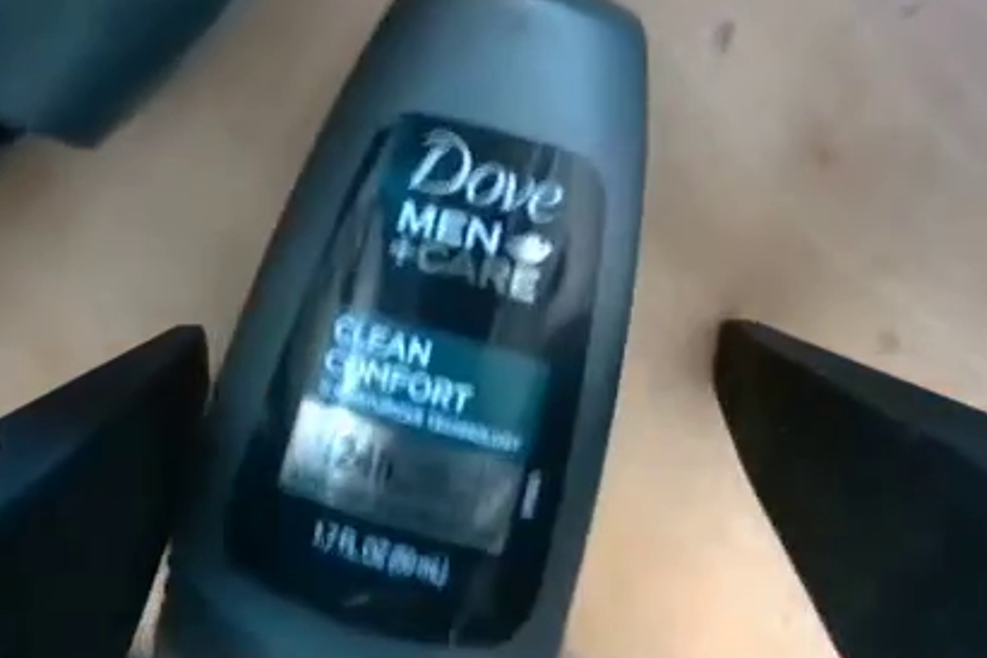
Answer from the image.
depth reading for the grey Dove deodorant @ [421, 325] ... 8.5 centimetres
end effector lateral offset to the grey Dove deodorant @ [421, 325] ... Left: 0.9 centimetres
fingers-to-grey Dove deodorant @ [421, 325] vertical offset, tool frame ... Up: 1.7 centimetres
